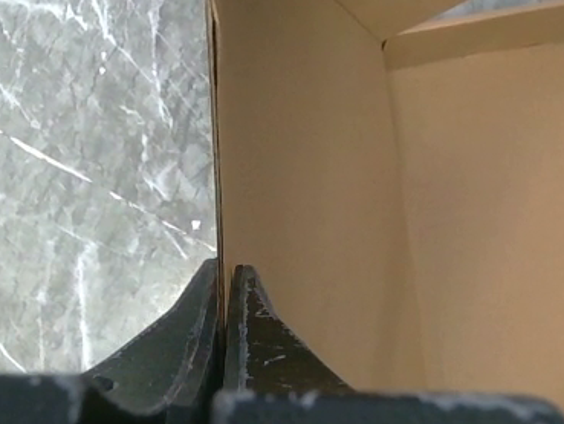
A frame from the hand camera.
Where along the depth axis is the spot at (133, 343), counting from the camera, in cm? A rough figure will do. approx. 9 cm
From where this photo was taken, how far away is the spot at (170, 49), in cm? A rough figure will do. approx. 40 cm
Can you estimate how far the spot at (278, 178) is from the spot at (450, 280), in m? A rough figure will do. approx. 0.23 m
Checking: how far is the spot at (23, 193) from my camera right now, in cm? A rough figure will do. approx. 39 cm
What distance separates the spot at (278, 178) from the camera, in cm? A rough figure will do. approx. 19 cm
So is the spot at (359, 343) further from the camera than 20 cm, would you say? yep
